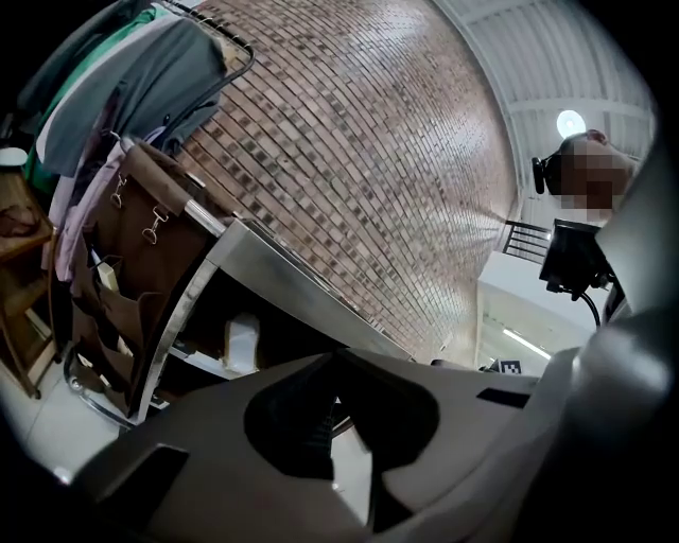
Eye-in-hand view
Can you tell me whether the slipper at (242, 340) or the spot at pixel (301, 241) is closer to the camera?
The slipper at (242, 340).
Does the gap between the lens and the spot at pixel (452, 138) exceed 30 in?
Yes.
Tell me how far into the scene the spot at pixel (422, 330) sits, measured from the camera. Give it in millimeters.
1634 mm.
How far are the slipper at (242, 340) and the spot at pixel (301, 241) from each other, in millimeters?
517 mm.
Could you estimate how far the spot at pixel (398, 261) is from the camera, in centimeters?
108.7 cm.
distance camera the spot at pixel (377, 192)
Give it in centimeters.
84.6 cm.
